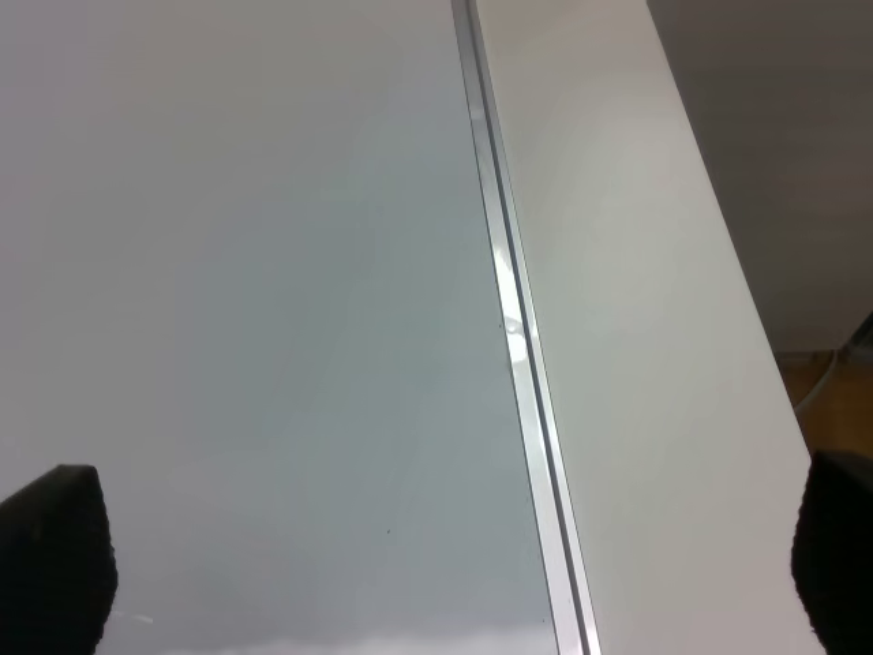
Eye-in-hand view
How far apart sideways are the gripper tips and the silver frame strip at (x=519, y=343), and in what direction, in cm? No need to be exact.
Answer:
Right: 5 centimeters
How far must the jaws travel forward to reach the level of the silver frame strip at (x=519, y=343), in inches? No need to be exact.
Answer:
13 inches
